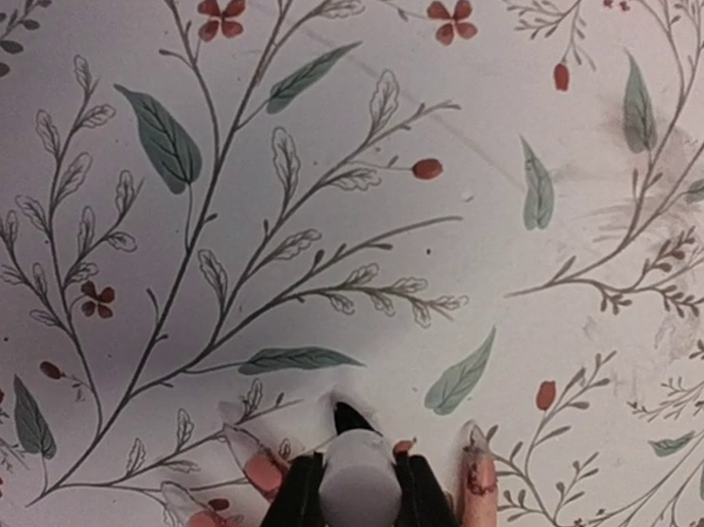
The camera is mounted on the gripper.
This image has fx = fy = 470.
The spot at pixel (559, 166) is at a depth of 12.4 centimetres.
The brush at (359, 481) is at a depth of 8.0 centimetres.
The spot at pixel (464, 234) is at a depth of 12.7 centimetres.
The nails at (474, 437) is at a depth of 14.3 centimetres.
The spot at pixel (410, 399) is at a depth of 13.7 centimetres.
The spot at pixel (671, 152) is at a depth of 12.6 centimetres.
